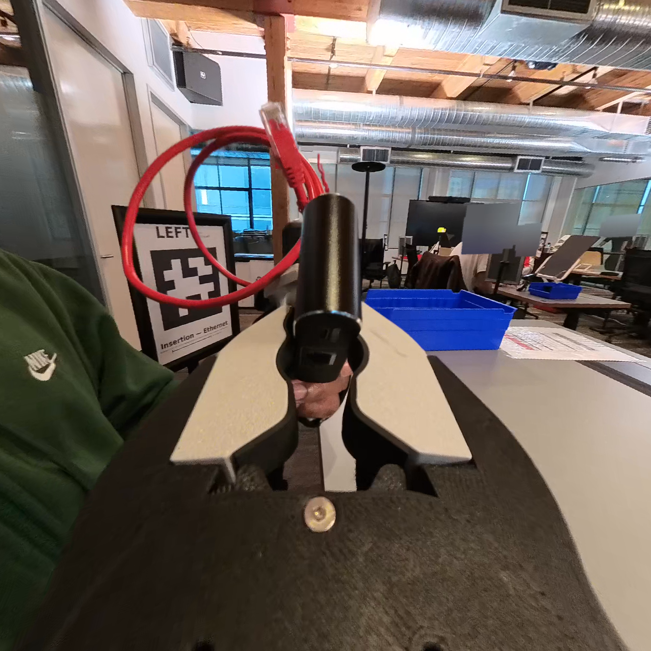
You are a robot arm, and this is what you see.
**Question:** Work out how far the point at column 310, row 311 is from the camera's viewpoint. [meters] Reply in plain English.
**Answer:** Estimated at 0.10 metres.

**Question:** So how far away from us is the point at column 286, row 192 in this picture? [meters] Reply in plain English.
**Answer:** Its depth is about 2.80 metres.

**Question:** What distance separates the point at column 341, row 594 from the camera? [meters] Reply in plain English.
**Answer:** It's 0.04 metres away.

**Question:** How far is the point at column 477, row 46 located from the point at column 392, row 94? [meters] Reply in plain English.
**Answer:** Roughly 2.98 metres.

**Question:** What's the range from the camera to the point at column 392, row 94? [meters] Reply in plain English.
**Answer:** The point at column 392, row 94 sits about 4.68 metres away.

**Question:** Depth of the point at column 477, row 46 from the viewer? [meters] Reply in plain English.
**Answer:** The depth is 2.23 metres.

